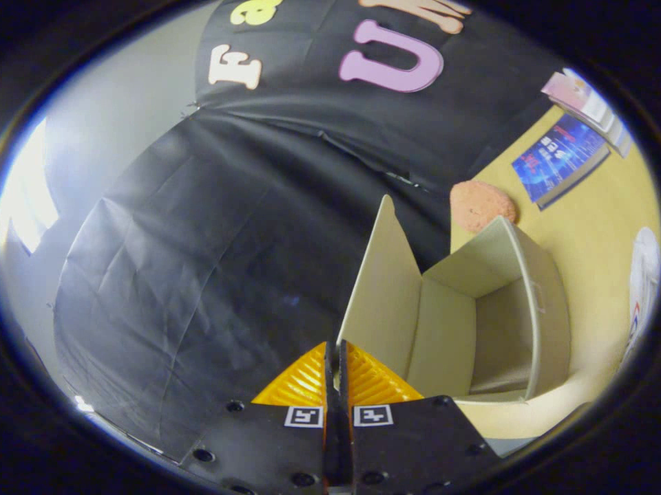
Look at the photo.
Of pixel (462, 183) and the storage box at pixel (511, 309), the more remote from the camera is pixel (462, 183).
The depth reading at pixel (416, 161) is 73.8cm.
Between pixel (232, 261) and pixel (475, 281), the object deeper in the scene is pixel (232, 261).
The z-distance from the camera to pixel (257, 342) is 47.7cm.
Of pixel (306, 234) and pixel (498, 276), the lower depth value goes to pixel (498, 276).
